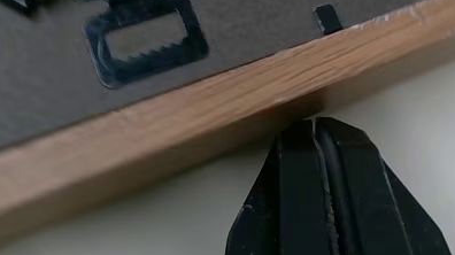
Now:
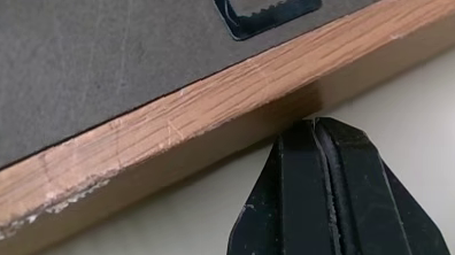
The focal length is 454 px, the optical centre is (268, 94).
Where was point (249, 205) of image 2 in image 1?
on the gripper
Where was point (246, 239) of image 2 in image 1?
on the gripper
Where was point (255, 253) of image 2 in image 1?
on the gripper
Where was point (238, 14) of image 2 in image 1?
moved
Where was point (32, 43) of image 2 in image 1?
out of view
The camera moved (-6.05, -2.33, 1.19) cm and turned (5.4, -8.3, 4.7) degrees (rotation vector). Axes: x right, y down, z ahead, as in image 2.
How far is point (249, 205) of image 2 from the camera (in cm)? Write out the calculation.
Match in image 1: it moves with the camera, so can't triangulate
Depth: about 7.0 cm
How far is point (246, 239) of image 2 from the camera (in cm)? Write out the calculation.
Match in image 1: it moves with the camera, so can't triangulate
Depth: about 6.3 cm
